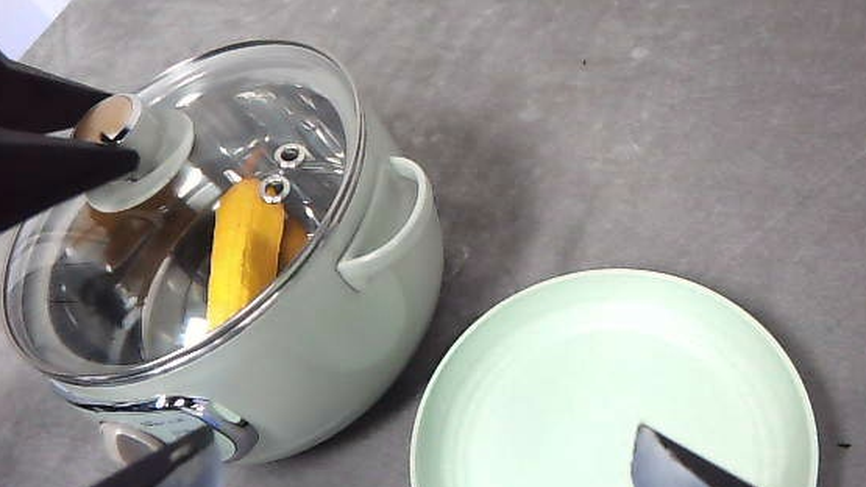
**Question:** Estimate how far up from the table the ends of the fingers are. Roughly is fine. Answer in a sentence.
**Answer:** The tips are 249 millimeters up.

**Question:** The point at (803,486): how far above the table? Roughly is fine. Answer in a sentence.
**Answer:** It's 23 millimeters up.

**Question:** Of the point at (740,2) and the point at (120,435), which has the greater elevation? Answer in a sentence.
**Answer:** The point at (120,435) is higher.

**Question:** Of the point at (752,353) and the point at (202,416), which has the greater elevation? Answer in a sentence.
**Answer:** It's the point at (202,416).

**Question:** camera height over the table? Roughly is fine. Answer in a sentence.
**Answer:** It's 366 millimeters up.

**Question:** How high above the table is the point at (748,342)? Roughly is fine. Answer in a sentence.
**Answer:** It's 20 millimeters up.

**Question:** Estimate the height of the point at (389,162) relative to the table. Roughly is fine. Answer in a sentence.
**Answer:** It's 120 millimeters up.

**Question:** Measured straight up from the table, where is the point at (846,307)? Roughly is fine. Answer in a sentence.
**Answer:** It's 0 millimeters up.

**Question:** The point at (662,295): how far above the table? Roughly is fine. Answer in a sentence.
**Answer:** Its height is 20 millimeters.

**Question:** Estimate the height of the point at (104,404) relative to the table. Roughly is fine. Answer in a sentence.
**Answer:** It's 120 millimeters up.

